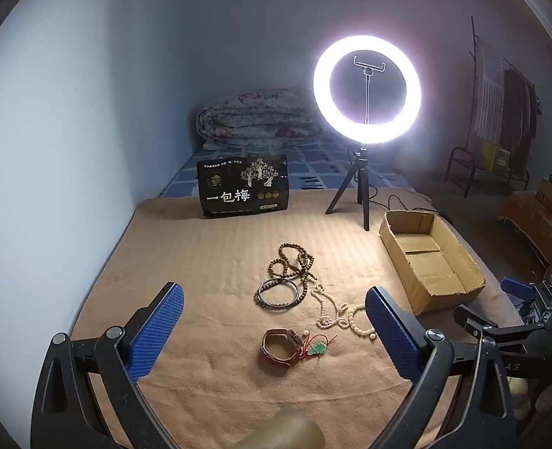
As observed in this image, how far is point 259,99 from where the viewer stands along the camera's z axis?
1069 millimetres

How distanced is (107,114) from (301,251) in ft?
1.996

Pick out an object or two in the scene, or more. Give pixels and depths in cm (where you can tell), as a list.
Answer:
- brown strap (278, 346): 30.0 cm
- clothes rack (504, 113)
- brown bead necklace (293, 264)
- folded quilt (257, 116): 111.2 cm
- white bead string (328, 309)
- black tripod (362, 174): 52.1 cm

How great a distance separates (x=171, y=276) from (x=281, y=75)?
1474mm

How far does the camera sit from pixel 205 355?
0.927ft

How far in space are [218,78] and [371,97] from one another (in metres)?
1.316

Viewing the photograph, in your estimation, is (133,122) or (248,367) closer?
(248,367)

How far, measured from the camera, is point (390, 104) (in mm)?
415

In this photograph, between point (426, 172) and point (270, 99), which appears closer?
point (270, 99)

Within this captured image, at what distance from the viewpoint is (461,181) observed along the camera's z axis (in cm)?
163.3

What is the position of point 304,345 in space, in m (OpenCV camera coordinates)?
(0.043, 0.181, 0.298)

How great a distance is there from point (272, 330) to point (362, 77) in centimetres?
52.8

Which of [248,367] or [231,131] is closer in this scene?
[248,367]

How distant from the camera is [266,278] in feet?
1.366

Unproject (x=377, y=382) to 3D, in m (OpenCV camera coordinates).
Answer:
(0.145, 0.225, 0.236)

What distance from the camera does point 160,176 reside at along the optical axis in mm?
772

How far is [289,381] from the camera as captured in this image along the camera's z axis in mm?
252

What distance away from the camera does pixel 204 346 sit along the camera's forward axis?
0.963ft
